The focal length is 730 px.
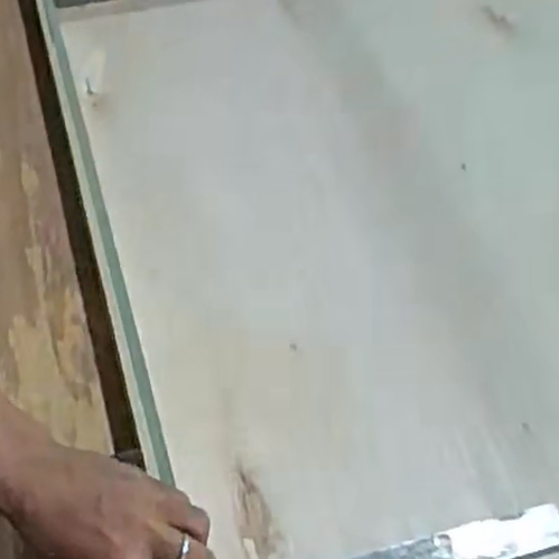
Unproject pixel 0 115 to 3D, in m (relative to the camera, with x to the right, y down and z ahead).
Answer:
(-0.294, -0.172, 0.720)

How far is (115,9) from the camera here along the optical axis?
0.806m

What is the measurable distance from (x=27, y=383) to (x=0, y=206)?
0.581 feet

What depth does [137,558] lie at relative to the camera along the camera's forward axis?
463 mm

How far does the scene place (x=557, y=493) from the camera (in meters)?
0.633

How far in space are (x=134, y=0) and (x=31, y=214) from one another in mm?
304

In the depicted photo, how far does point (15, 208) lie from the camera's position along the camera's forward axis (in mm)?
675

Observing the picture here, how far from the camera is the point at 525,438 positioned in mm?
659

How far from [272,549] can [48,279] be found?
29.1 centimetres

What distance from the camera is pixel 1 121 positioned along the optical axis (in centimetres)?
71.6

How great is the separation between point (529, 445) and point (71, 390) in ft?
1.221

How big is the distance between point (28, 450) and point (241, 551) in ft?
0.601

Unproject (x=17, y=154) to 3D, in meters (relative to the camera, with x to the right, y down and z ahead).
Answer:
(-0.265, -0.126, 0.696)

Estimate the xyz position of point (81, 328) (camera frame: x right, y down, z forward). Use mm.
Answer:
(-177, 43, 635)

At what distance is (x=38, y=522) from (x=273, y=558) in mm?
190

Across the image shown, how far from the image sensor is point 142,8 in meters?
0.806

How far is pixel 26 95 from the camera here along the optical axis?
0.729 metres

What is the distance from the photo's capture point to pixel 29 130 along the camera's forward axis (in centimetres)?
70.8
